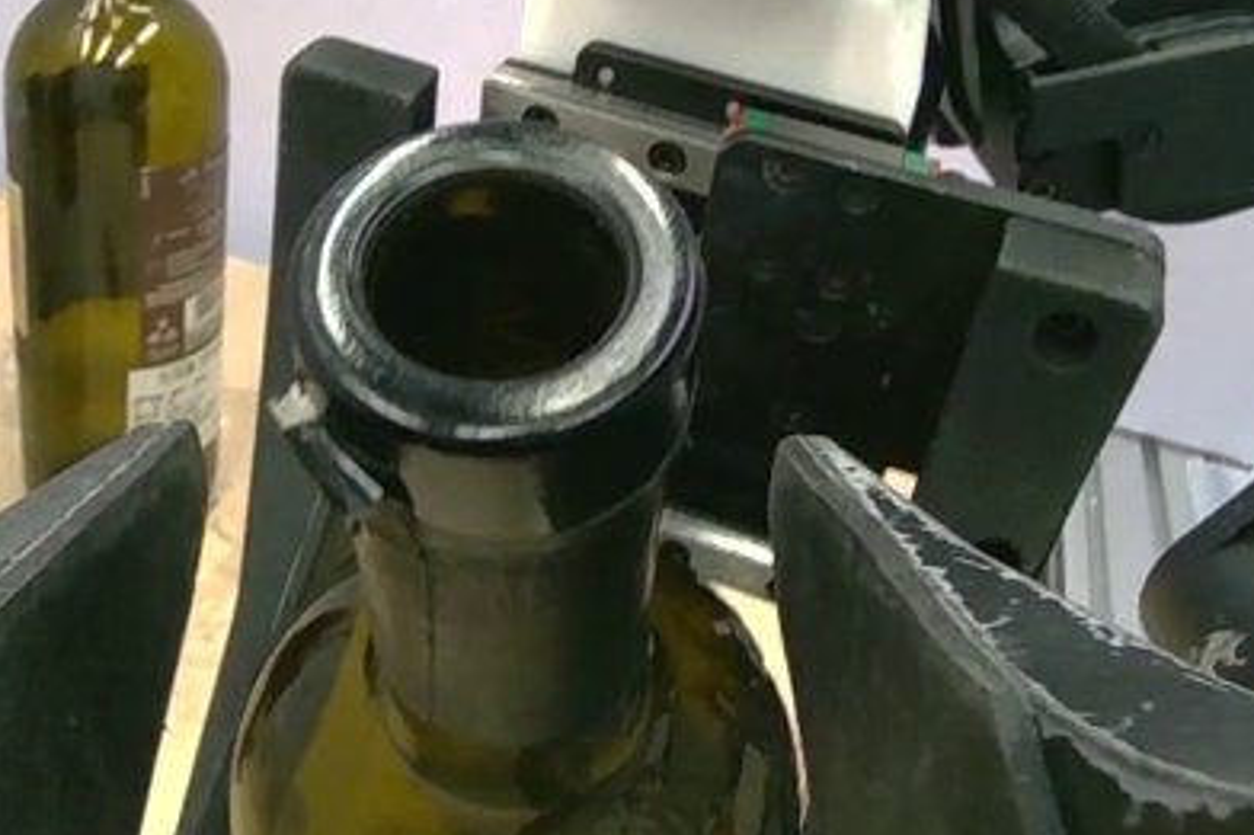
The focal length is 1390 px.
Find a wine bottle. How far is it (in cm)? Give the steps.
Location: (113, 55)
Edge pixels: (7, 105), (225, 105)
Size in the image = 225 − 7 = 218 px
Actual size ≈ 7.1 cm
Depth = focal length × actual size / size in the image = 1390 × 7.1 / 218 = 45.3 cm
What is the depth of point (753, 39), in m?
0.202
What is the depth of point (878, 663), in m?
0.101
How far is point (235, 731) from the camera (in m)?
0.191
